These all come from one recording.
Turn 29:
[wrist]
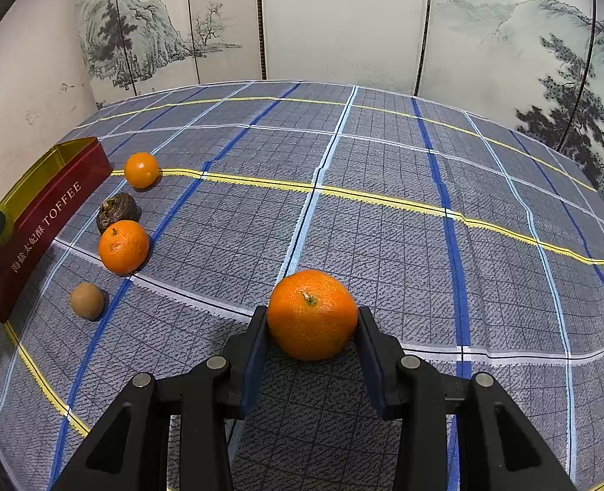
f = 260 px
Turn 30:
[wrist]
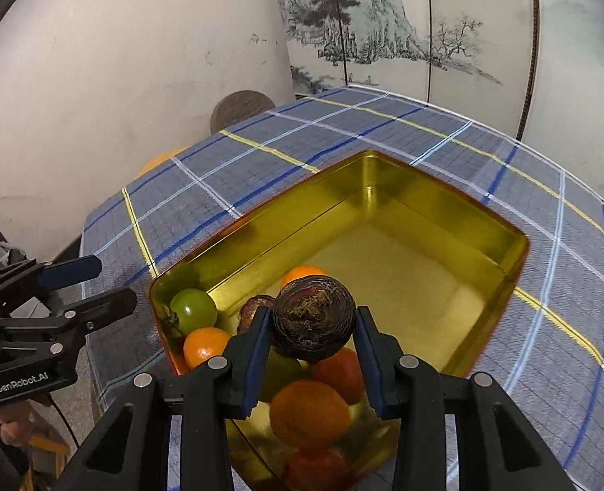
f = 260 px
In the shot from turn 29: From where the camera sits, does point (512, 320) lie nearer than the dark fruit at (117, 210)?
yes
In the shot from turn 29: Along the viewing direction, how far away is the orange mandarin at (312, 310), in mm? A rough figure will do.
98 millimetres
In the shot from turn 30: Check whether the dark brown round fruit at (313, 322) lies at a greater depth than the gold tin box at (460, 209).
no
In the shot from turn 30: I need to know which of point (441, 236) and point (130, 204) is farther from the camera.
point (130, 204)
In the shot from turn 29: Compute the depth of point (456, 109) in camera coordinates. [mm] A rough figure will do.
363 millimetres
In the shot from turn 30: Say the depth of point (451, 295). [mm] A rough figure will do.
171 millimetres
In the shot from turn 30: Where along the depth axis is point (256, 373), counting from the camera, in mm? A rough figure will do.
80 millimetres
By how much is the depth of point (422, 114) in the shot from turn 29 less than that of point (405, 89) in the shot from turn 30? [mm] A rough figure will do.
618 millimetres
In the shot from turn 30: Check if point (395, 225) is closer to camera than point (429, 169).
yes
